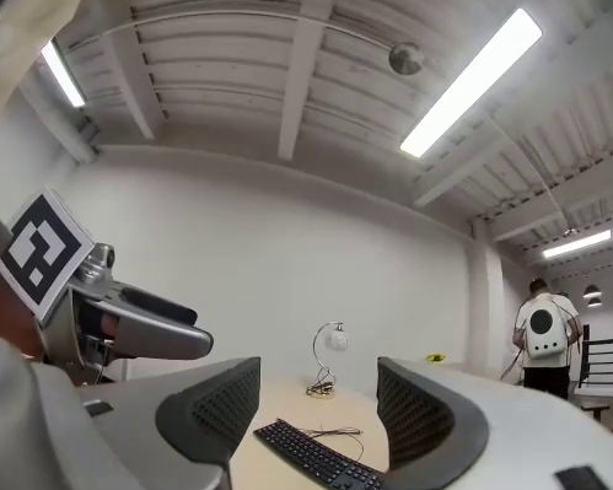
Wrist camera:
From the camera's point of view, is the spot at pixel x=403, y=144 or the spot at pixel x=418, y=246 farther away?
the spot at pixel x=418, y=246
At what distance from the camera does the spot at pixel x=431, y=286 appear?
1.96 metres
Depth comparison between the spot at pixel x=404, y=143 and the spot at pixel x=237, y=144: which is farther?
the spot at pixel x=237, y=144
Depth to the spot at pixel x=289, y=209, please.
1.81 metres
